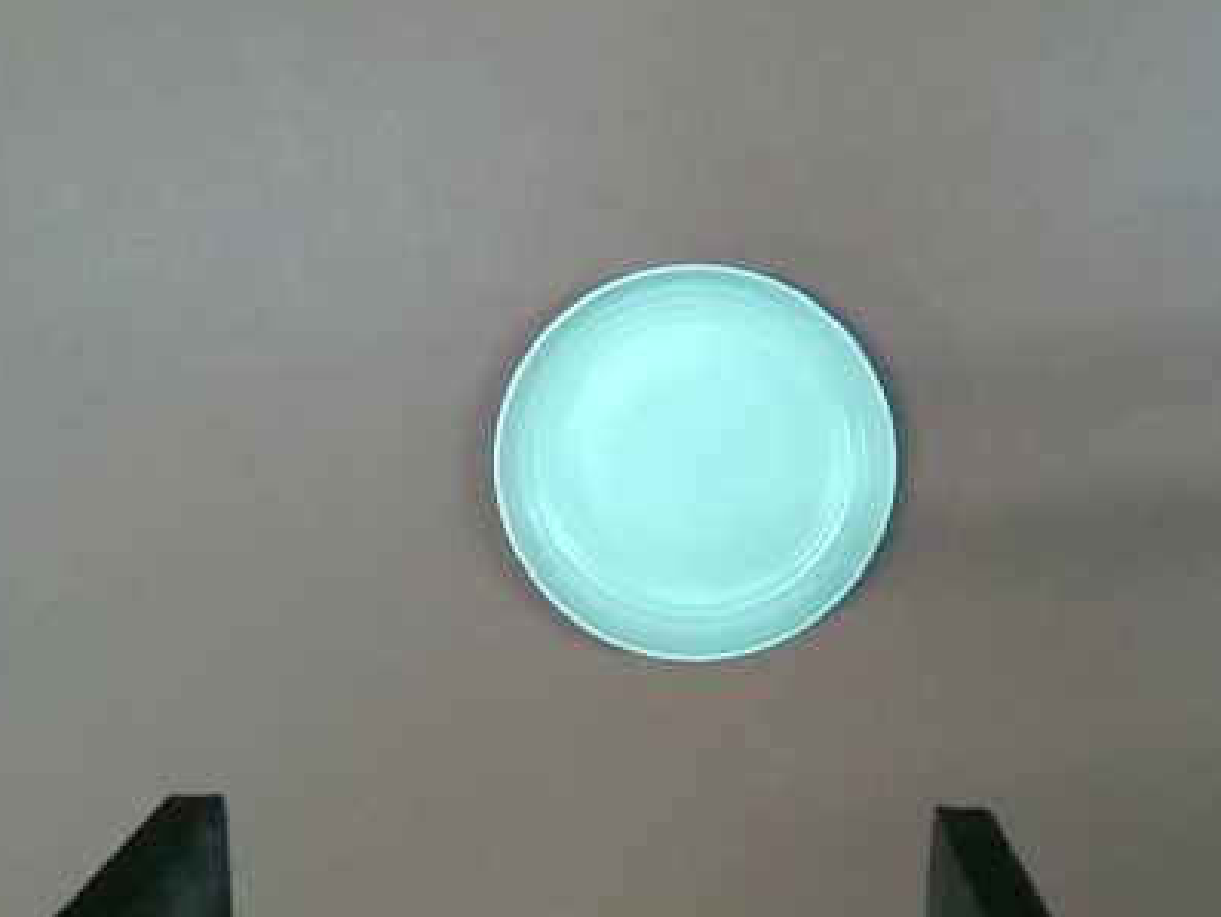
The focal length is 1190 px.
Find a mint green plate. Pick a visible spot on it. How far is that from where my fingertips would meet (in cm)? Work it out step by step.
Where the fingertips would meet: at (582, 867), depth ≈ 16.4 cm
Mint green plate: at (697, 467), depth ≈ 61.2 cm
Forward = object depth − fingertip depth = 61.2 − 16.4 = 44.8 cm
Right of the fingertips ≈ 3.1 cm
Down from the fingertips ≈ -3.7 cm
Straight-line distance = √(forward² + right² + down²) = √(44.8² + 3.1² + (-3.7)²) = 45.1 cm
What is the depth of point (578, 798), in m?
0.639
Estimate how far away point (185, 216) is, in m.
0.606
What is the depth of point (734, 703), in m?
0.631
